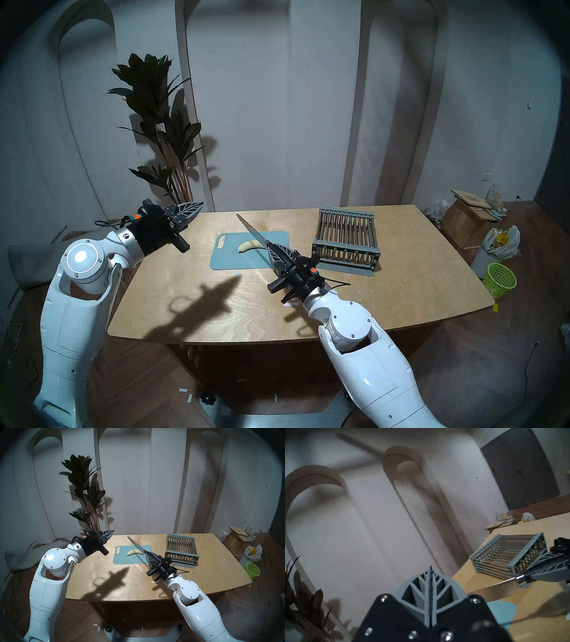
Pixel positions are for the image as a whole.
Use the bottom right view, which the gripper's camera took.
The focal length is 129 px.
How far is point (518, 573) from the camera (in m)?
0.382
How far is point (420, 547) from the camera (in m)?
1.673
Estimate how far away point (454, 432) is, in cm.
316.8
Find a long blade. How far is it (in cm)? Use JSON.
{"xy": [502, 582], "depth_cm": 23.1}
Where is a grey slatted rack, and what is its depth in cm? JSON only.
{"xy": [508, 554], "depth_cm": 45.2}
